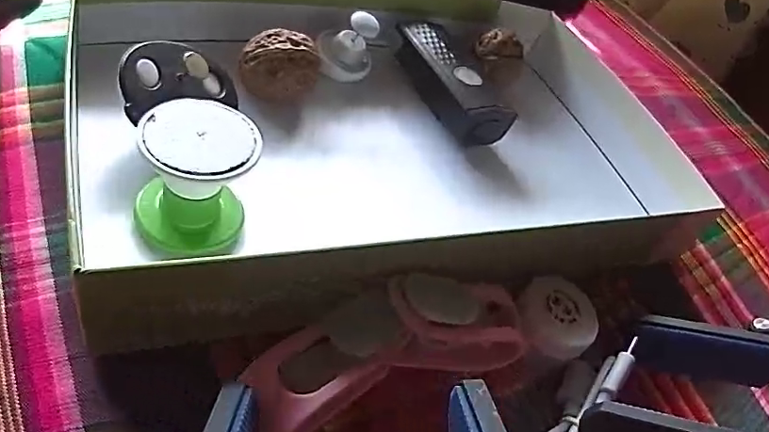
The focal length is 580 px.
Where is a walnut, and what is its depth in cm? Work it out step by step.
Location: (281, 61)
Opposite edges: (237, 65), (319, 65)
Apparent size = 319 − 237 = 82 px
Physical size ≈ 3.0 cm
Depth = focal length × physical size / apparent size = 580 × 3.0 / 82 = 21.2 cm
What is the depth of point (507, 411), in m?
0.16
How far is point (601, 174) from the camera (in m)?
0.26
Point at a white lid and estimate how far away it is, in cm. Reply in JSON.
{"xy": [558, 321], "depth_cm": 16.5}
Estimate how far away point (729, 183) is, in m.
0.31
